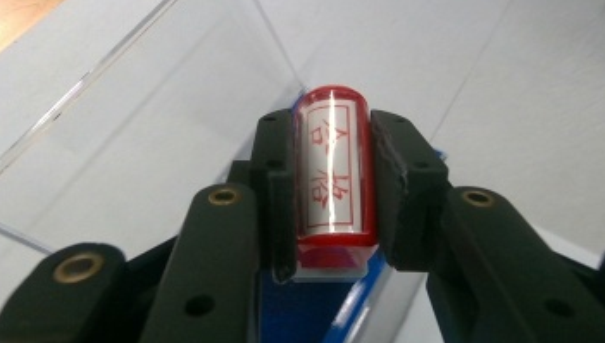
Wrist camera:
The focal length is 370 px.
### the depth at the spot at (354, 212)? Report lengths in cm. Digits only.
9.9

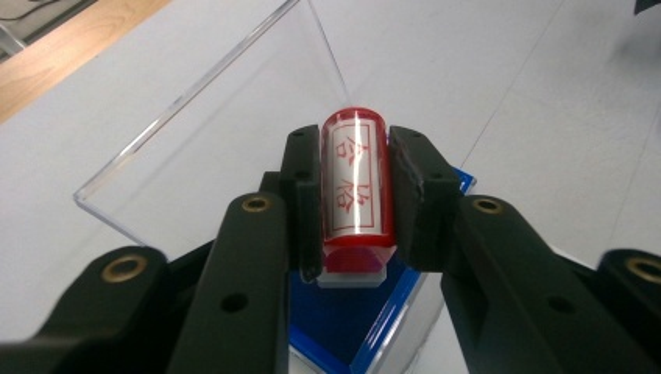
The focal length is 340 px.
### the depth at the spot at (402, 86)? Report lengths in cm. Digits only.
25.5

